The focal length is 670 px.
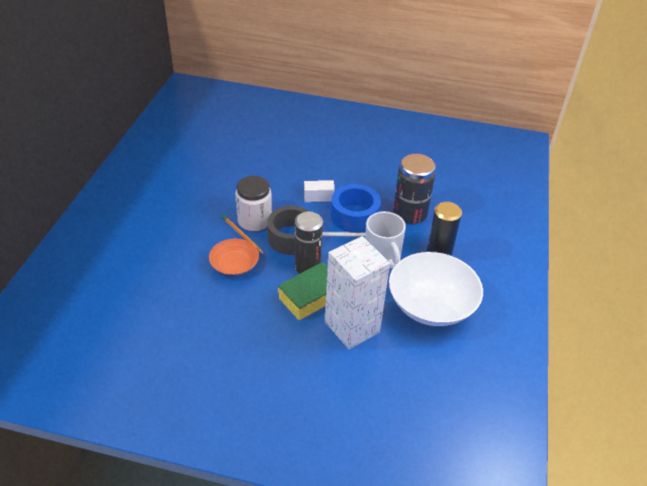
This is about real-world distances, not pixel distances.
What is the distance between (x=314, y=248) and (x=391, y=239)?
0.501 ft

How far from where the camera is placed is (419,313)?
1.29 meters

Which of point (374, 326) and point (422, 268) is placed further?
point (422, 268)

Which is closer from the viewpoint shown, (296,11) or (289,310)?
(289,310)

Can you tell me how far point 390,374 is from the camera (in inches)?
46.92

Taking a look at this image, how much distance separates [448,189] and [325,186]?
29.3 cm

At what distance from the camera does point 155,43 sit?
1737 millimetres

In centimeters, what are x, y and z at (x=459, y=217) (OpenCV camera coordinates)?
(26.2, -5.0, 129.8)

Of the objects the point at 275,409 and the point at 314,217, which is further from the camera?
the point at 314,217

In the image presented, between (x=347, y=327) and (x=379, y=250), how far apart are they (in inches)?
8.25

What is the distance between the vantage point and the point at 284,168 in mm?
1595

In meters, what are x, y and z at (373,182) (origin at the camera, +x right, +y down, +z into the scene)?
(0.117, -0.140, 1.569)

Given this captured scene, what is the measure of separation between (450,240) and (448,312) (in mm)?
144

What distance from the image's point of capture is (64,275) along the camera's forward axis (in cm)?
133.1

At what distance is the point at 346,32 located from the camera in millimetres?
1680

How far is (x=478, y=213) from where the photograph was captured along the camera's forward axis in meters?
1.50

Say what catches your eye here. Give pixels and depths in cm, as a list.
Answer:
- mug (386, 228): 139.5 cm
- jar (253, 203): 137.9 cm
- bowl (436, 289): 133.2 cm
- block (318, 190): 149.1 cm

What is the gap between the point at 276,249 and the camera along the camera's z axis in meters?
1.39
